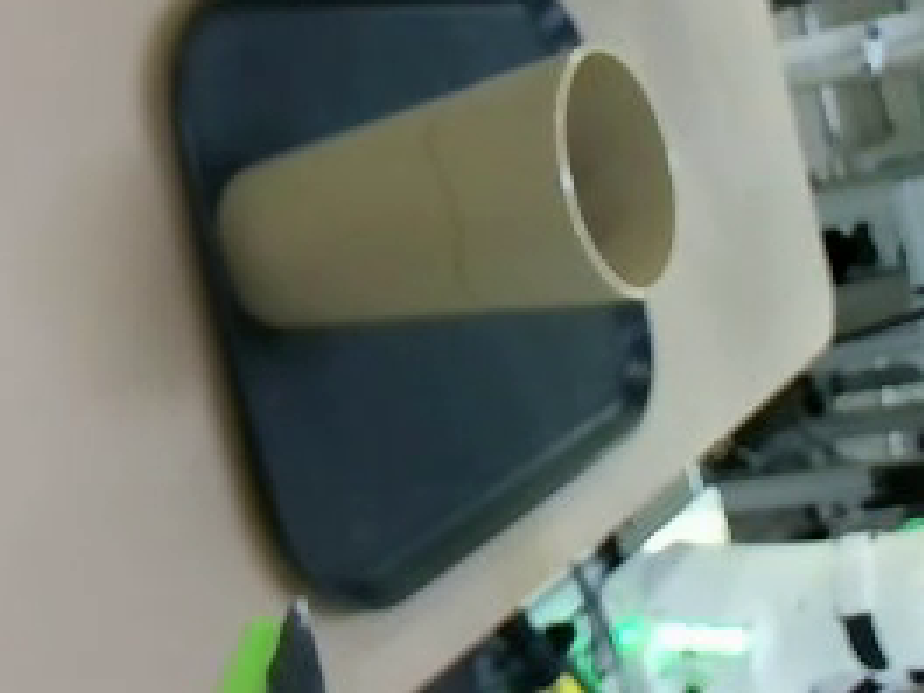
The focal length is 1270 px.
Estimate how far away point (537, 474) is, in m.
0.630
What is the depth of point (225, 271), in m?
0.462
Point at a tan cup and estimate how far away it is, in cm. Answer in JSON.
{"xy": [516, 190], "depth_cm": 39.2}
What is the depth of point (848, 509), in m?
2.555
